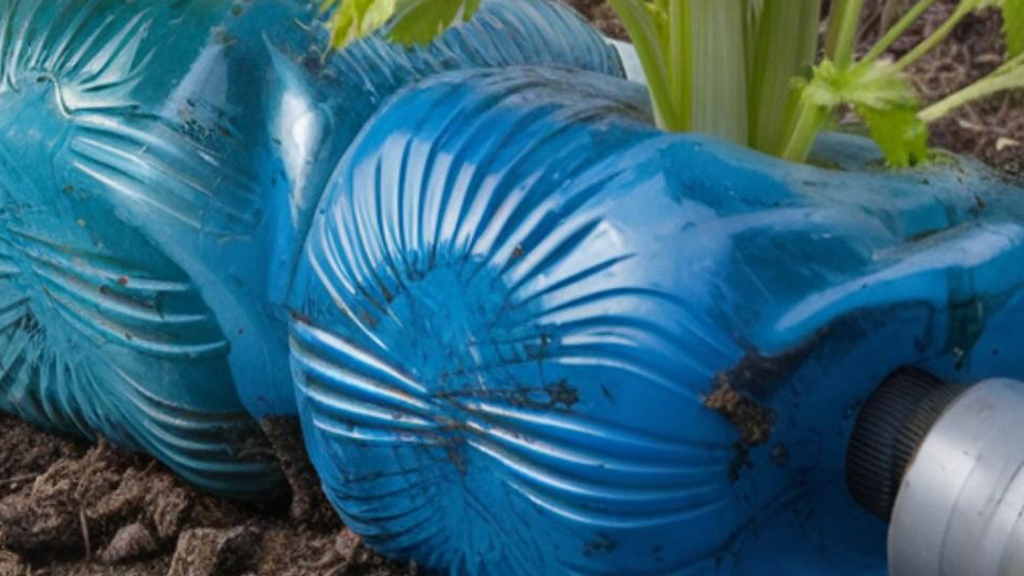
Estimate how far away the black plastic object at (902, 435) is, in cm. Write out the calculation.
Edge pixels: (934, 374), (860, 507)
Real size ≈ 2.9 cm
Apparent size = √((934 - 860)² + (507 - 374)²) = 152 px
Focal length ≈ 7050 px
Distance from the camera = focal length · real size / apparent size = 7050 · 2.9 / 152 = 134.5 cm
